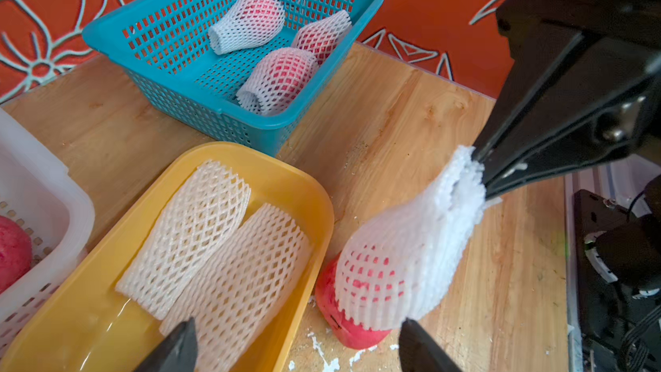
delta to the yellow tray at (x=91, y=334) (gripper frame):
Left: 0.169 metres; down: 0.117 metres; forward: 0.081 metres
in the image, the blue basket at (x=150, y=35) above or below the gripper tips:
Above
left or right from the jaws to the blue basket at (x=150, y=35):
Left
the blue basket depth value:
0.364 metres
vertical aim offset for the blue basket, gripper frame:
Up: 0.087 metres
